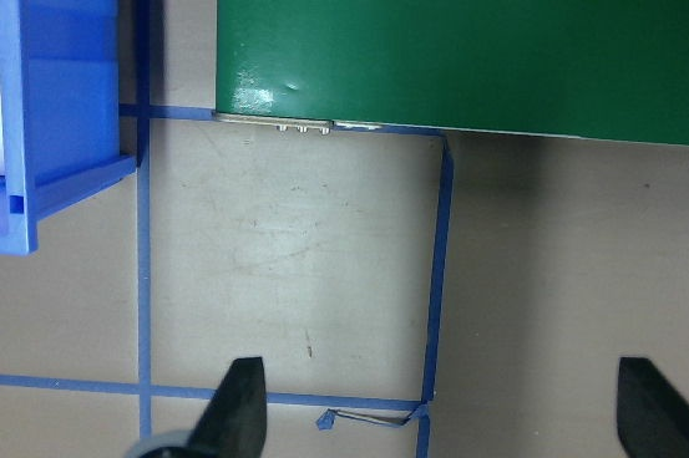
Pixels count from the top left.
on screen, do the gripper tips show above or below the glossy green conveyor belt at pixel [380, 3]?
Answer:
Below
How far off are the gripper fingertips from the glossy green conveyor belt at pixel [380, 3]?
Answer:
About 0.268 m
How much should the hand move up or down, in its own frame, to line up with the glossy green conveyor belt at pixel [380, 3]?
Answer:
Up 0.135 m
